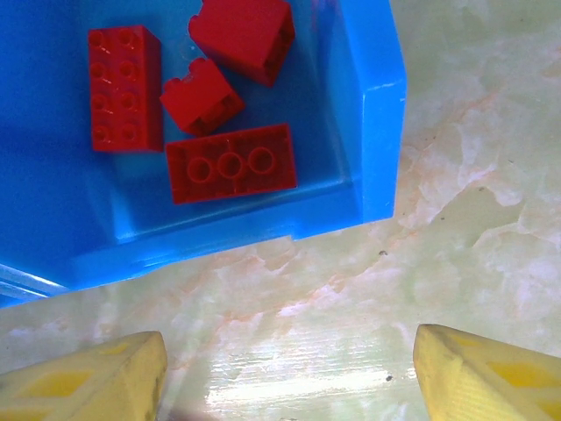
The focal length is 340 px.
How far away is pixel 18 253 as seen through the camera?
12.6cm

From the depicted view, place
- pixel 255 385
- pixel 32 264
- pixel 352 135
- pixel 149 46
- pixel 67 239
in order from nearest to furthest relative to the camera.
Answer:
pixel 352 135 < pixel 32 264 < pixel 67 239 < pixel 149 46 < pixel 255 385

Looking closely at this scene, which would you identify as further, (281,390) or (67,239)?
(281,390)

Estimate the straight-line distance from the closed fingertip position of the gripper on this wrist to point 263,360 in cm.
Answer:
12.0

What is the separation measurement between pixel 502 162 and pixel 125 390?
0.640 feet

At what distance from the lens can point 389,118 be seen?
0.281ft

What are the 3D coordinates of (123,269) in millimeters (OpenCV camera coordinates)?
(-70, 25, 148)

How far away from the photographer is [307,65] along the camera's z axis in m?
0.185

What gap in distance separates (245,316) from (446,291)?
4.48 inches

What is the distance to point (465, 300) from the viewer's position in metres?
0.185

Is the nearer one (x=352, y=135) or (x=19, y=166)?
(x=352, y=135)

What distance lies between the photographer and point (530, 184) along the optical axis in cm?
17.8

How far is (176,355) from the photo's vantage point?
0.678 feet

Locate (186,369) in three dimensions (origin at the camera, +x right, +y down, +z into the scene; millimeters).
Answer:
(-59, 96, 206)

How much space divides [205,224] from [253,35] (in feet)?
0.294

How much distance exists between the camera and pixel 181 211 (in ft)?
0.646

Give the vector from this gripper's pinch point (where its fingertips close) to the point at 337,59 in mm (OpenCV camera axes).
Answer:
(15, -82, 10)

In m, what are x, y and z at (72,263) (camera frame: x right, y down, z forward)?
(-0.093, 0.023, 0.149)

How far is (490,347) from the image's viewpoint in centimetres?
7.4

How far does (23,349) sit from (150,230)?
122 millimetres

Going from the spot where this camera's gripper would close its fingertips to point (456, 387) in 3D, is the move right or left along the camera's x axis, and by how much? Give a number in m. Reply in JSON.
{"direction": "right", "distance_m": 0.035}

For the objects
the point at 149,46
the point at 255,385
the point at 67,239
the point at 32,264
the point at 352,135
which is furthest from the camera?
the point at 255,385

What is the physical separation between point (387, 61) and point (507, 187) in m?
0.142

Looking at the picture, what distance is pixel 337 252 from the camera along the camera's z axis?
0.192m

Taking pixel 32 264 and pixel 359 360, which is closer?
pixel 32 264

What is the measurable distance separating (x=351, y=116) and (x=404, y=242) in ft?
0.343

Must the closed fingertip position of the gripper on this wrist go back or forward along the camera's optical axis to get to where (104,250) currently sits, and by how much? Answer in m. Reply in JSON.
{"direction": "forward", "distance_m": 0.056}
